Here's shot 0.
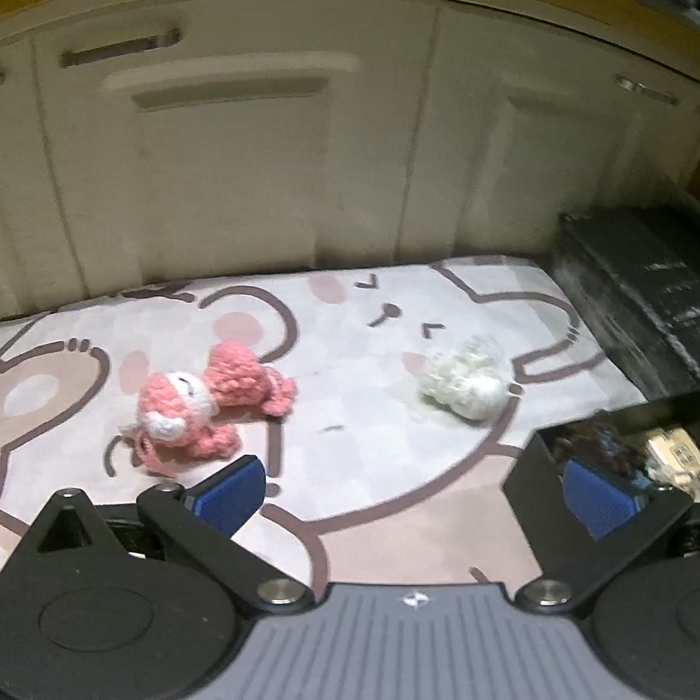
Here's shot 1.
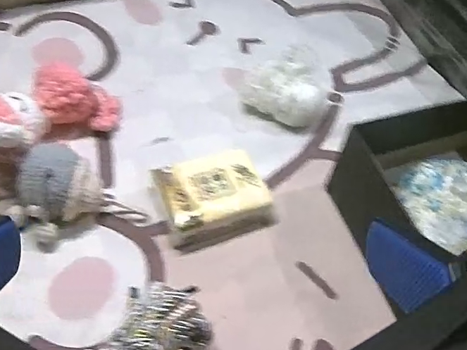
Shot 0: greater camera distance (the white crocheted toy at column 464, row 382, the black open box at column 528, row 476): the white crocheted toy
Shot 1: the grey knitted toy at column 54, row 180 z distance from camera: 33.4 cm
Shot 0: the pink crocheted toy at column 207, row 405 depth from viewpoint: 29.5 cm
